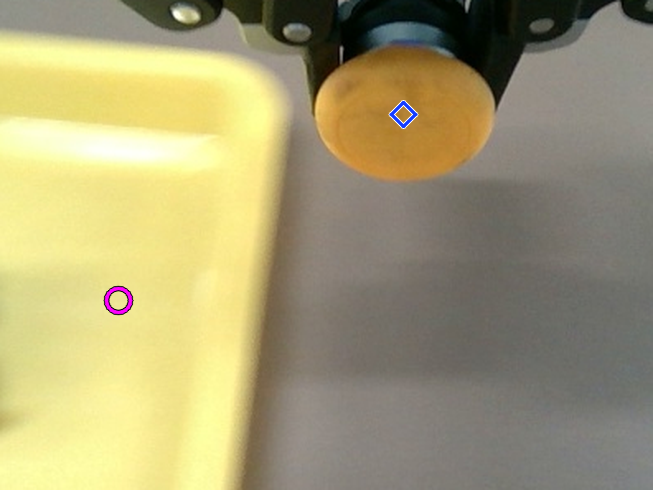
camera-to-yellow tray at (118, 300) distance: 0.239 m
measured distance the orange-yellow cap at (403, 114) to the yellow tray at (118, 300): 0.152 m
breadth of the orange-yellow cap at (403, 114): 0.037 m
